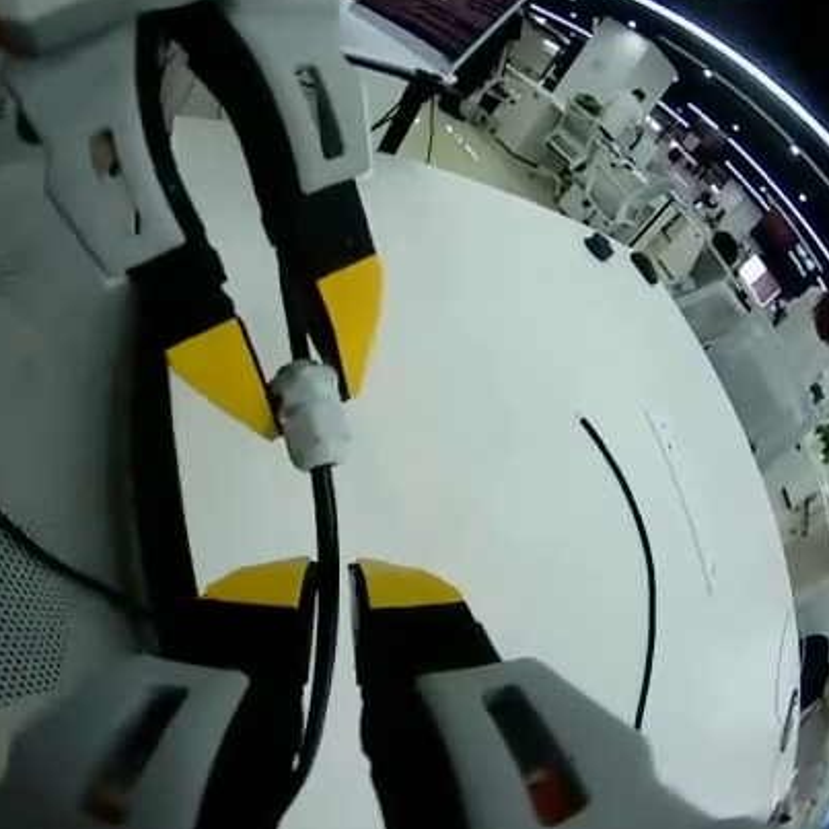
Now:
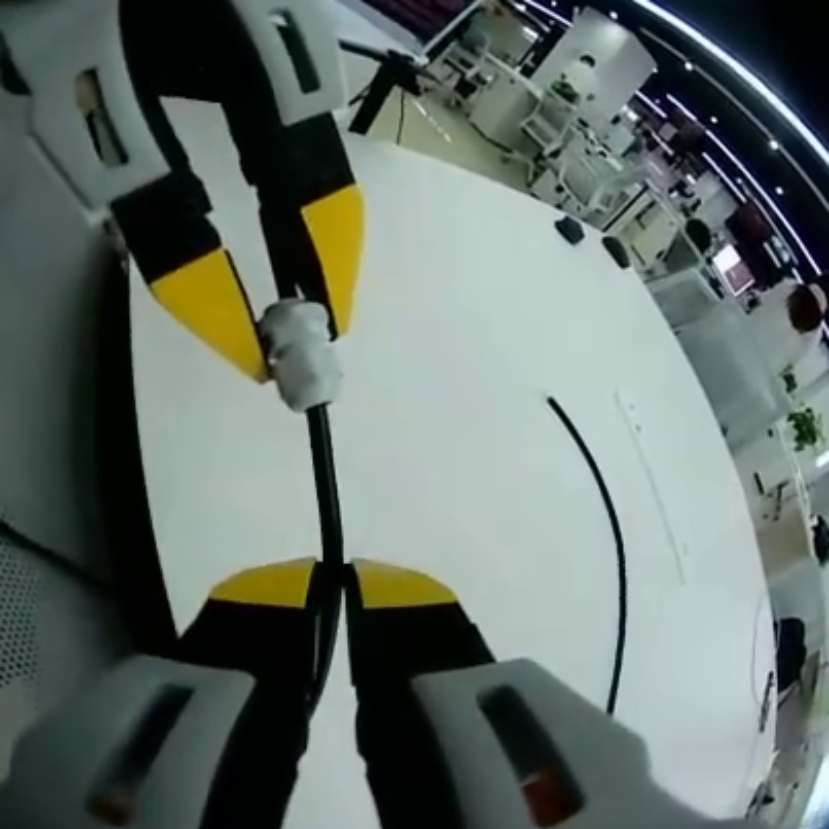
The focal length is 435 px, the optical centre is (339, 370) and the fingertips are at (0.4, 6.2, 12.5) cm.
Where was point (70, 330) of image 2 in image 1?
[105, 351]
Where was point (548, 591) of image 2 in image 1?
[578, 608]
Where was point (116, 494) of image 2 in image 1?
[150, 518]
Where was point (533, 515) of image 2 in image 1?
[565, 534]
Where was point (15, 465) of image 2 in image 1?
[47, 485]
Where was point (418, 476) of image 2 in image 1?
[450, 496]
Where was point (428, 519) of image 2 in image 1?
[460, 538]
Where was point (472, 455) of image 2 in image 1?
[504, 476]
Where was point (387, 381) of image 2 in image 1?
[419, 403]
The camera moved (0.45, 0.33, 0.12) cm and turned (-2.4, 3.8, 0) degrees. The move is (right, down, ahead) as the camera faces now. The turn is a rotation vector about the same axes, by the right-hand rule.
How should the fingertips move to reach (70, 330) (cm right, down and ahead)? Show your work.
In image 1: (105, 351)
Lens distortion: too large to triangulate
Depth by eye ≈ 24.1 cm
Right of the camera ≈ -17.2 cm
Down from the camera ≈ -2.6 cm
Offset = (right, down, depth) - fingertips = (-17.2, -2.6, 24.1) - (0.4, 6.2, 12.5) = (-17.6, -8.8, 11.6) cm
Is that point where the fingertips would close? no
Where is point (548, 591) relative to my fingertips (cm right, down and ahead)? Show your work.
In image 1: (578, 608)
Lens distortion: too large to triangulate
Depth by eye ≈ 29.3 cm
Right of the camera ≈ 17.1 cm
Down from the camera ≈ 18.1 cm
Offset = (right, down, depth) - fingertips = (17.1, 18.1, 29.3) - (0.4, 6.2, 12.5) = (16.7, 11.9, 16.8) cm
Is that point where the fingertips would close? no
